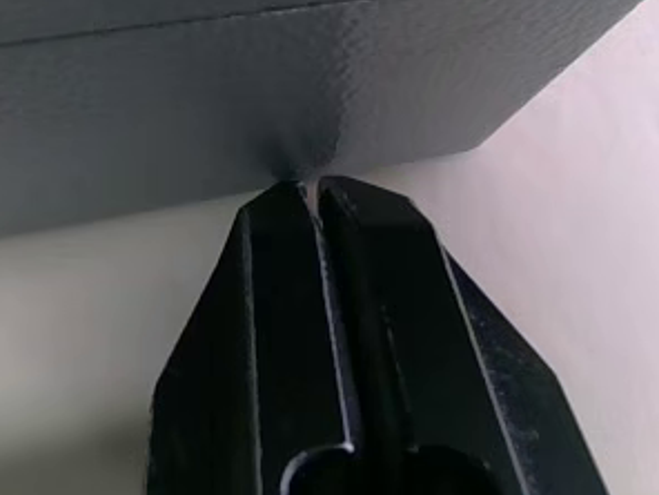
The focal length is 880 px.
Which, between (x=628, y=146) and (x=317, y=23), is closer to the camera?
(x=317, y=23)

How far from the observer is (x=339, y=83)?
81 millimetres

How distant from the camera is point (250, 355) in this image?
0.07m

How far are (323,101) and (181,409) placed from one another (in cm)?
3.5

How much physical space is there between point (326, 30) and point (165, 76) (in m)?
0.01

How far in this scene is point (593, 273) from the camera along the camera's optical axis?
0.12 meters

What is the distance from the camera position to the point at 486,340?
7.1 centimetres

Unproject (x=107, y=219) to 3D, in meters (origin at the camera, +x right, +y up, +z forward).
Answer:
(-0.026, 0.003, 0.099)

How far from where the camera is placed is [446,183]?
11.4 centimetres

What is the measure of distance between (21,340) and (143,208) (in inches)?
0.78

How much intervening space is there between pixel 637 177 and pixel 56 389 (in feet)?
0.26

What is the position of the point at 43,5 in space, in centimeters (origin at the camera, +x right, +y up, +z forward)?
(-2.0, 1.7, 5.8)

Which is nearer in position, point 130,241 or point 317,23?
point 317,23

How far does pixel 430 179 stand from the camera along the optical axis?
0.11m

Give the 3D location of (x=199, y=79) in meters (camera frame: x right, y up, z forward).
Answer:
(-0.011, 0.014, 0.072)

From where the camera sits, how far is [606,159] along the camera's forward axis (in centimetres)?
12.2

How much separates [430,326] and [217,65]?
0.089ft

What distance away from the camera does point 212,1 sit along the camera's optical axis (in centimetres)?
6.3

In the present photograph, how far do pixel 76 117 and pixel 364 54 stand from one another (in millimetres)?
26

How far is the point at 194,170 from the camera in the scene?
9.3 cm
